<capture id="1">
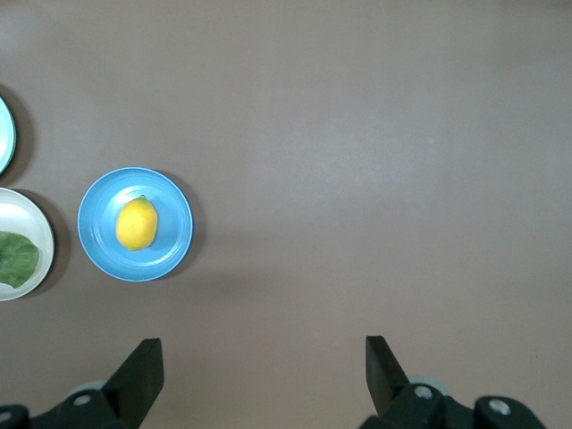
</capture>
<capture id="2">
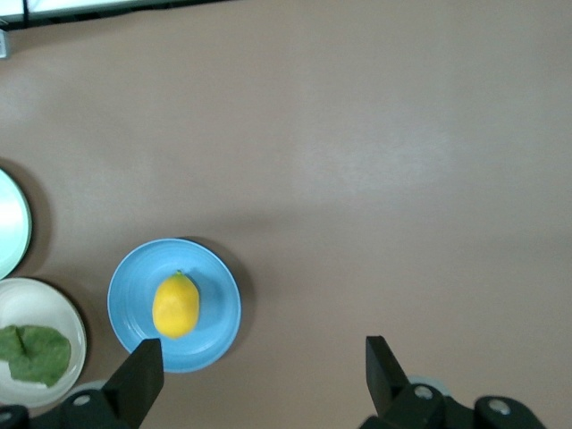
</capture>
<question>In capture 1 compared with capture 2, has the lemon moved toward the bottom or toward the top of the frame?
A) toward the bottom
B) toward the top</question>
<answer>B</answer>
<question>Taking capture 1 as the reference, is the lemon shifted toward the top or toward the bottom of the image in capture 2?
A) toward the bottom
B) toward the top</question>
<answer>A</answer>
